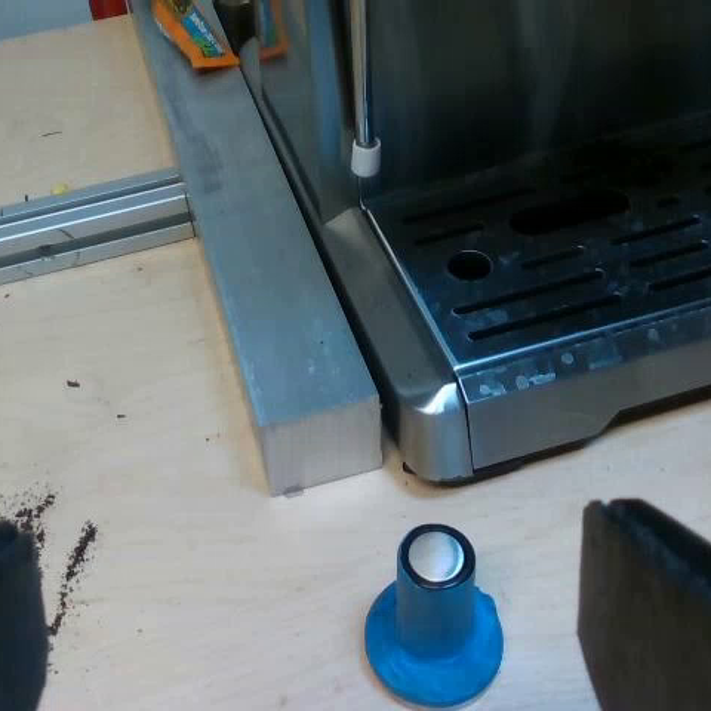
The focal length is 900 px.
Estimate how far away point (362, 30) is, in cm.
35.7
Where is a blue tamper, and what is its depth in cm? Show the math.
Location: (434, 622)
Opposite edges: (366, 616), (498, 616)
Size in the image = 498 − 366 = 132 px
Physical size ≈ 4.8 cm
Distance = focal length × physical size ÷ size in the image = 900 × 4.8 ÷ 132 = 32.7 cm
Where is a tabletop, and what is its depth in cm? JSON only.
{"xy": [142, 491], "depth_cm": 40.1}
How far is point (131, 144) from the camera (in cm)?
58.1
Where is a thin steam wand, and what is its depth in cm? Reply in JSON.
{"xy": [362, 89], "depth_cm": 37.7}
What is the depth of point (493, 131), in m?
0.42
